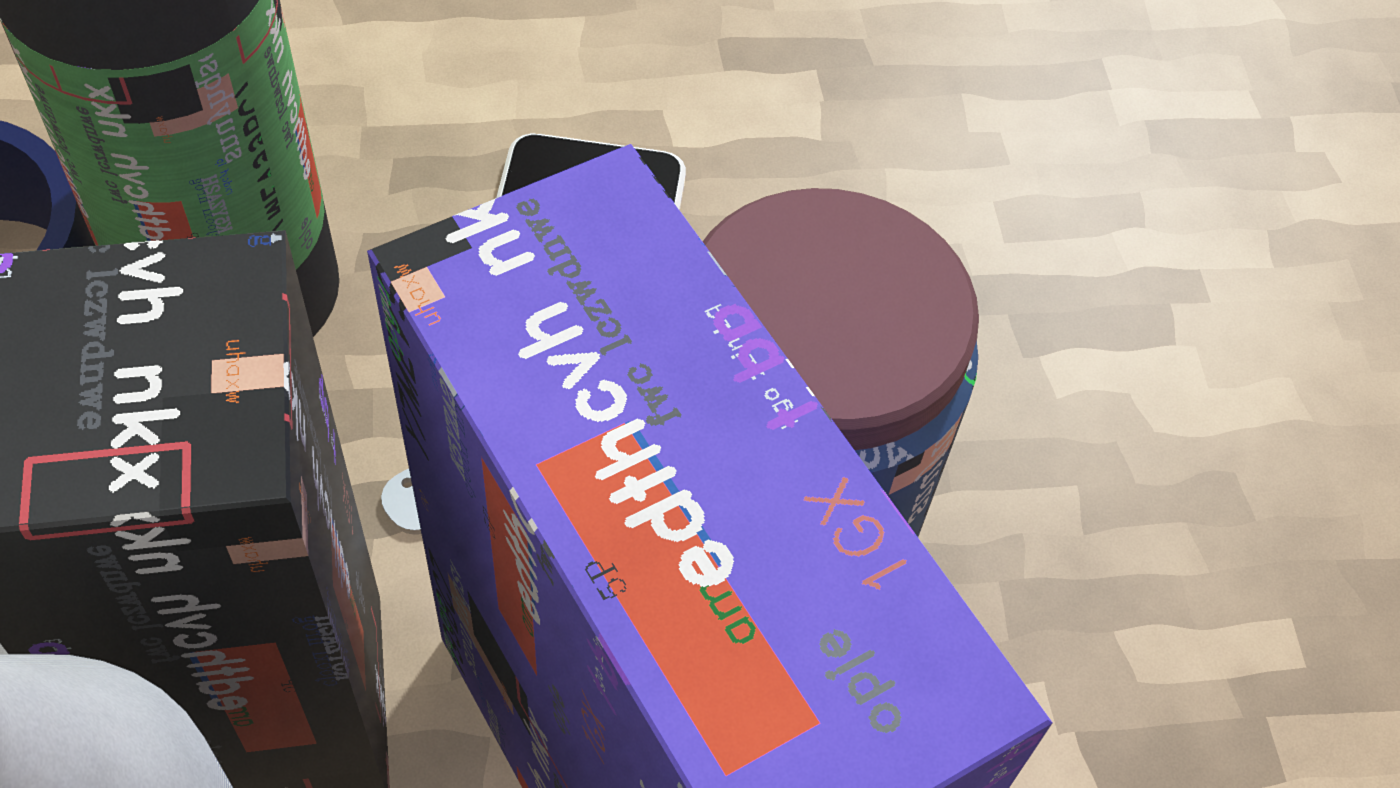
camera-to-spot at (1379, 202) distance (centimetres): 63
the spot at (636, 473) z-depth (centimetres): 31
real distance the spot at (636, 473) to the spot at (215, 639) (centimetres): 12
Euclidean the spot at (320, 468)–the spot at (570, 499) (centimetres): 10
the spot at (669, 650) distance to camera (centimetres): 29
